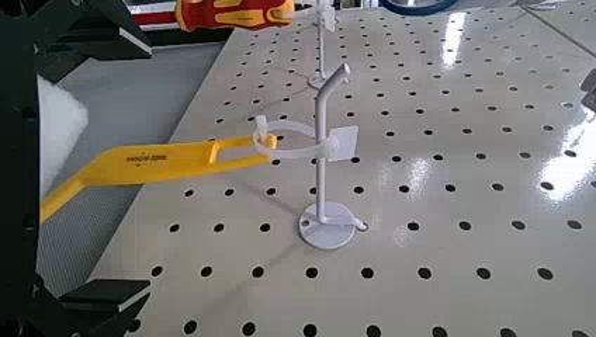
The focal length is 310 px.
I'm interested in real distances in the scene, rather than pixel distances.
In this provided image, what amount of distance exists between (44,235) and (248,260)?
179 millimetres

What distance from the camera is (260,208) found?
0.639ft

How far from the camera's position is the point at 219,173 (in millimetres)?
222

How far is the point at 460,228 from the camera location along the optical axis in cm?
17.1

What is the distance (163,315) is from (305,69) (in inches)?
10.42

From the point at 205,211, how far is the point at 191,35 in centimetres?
38.9

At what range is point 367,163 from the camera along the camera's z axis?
0.707ft

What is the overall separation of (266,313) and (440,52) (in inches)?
12.47

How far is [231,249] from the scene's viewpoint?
0.575 feet

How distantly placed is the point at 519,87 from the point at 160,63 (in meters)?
0.449

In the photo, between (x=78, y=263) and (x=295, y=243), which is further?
(x=78, y=263)

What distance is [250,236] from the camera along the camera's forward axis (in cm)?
18.0

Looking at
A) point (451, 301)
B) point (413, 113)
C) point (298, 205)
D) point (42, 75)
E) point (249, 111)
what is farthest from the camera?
point (42, 75)

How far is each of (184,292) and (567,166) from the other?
24.7cm

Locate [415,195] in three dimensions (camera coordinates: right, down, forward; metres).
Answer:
(0.073, 0.016, 0.191)

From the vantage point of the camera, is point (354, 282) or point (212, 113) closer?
point (354, 282)

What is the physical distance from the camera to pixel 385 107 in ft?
0.864

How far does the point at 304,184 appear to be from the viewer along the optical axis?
20.6cm

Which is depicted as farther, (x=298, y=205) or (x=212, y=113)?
(x=212, y=113)

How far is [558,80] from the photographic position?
0.268m

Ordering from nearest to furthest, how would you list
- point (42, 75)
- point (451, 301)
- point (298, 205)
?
1. point (451, 301)
2. point (298, 205)
3. point (42, 75)

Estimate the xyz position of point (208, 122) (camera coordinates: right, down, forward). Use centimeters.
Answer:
(-8.1, -4.3, 27.1)

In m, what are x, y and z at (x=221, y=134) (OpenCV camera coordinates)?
(-0.066, -0.031, 0.258)
